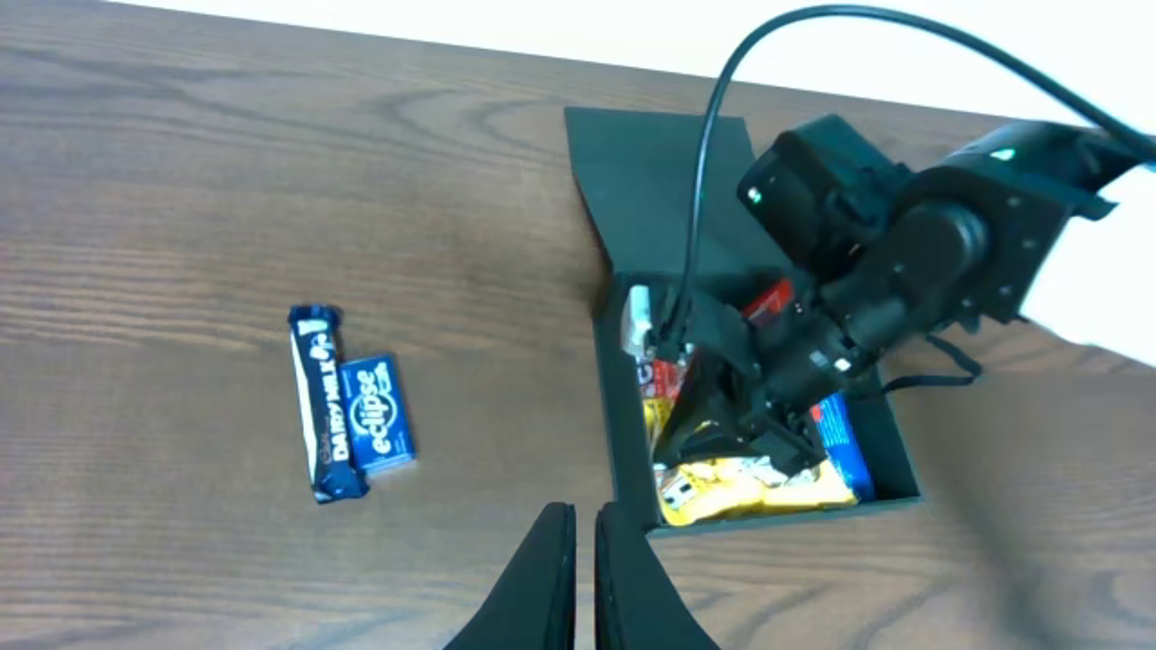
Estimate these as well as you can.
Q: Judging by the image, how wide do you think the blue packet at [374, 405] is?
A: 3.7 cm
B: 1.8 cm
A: A
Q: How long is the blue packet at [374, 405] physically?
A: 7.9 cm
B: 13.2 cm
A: A
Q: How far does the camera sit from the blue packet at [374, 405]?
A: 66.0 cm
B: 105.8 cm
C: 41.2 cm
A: C
